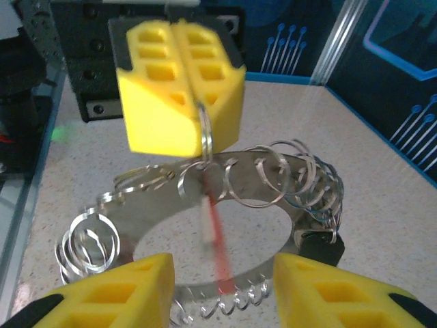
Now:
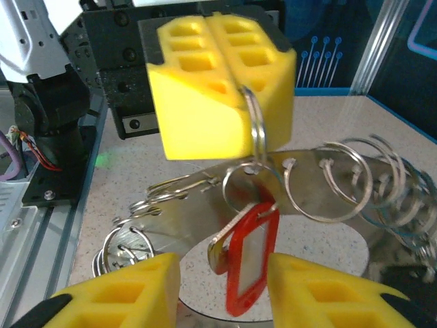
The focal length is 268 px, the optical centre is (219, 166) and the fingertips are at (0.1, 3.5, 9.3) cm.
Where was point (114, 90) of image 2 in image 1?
[79, 77]
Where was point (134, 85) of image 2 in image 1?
[99, 73]
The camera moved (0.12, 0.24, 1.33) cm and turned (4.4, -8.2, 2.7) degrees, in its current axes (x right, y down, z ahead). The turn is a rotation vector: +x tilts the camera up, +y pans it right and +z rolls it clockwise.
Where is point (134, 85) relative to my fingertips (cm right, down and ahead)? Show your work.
Same point in image 1: (99, 73)
Lens distortion: too large to triangulate
Depth: about 13.6 cm
Right of the camera = (x - centre x) * depth / focal length = (134 - 219) * 13.6 / 268 = -4.3 cm
Down from the camera = (y - centre y) * depth / focal length = (85 - 166) * 13.6 / 268 = -4.1 cm
Offset = (right, down, depth) - fingertips = (-4.3, -4.1, 13.6) - (0.1, 3.5, 9.3) = (-4.4, -7.6, 4.3) cm
Between the fingers? no
